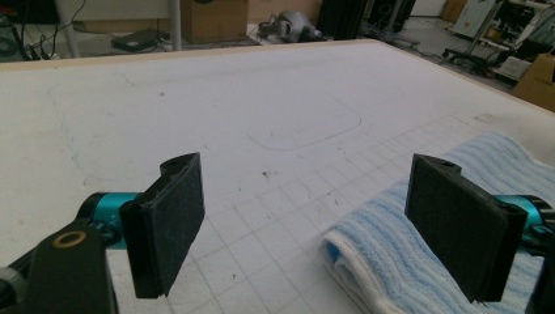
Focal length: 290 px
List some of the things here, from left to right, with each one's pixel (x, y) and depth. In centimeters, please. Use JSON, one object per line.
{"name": "black flat device", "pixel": [147, 38], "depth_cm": 201.3}
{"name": "brown cardboard box", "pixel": [215, 20], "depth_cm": 220.9}
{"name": "gray machine", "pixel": [291, 26], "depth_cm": 239.7}
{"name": "blue striped towel", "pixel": [375, 253], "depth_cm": 16.6}

